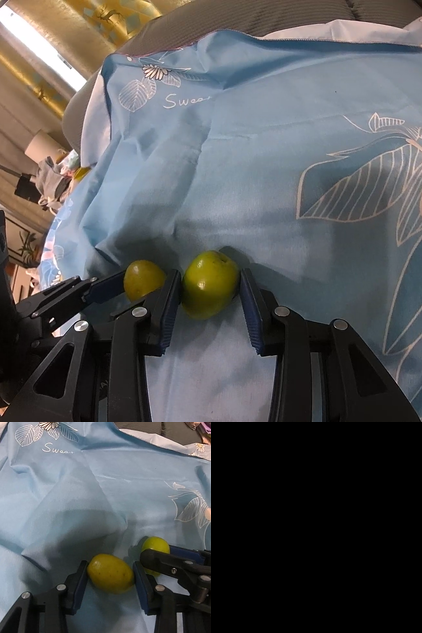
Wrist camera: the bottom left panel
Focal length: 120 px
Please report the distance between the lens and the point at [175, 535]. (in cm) 15.7 centimeters
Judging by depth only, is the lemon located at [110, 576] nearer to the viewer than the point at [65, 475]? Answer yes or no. Yes
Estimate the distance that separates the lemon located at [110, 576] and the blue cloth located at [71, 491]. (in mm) 104 millimeters
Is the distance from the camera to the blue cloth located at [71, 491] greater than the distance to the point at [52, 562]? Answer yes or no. Yes
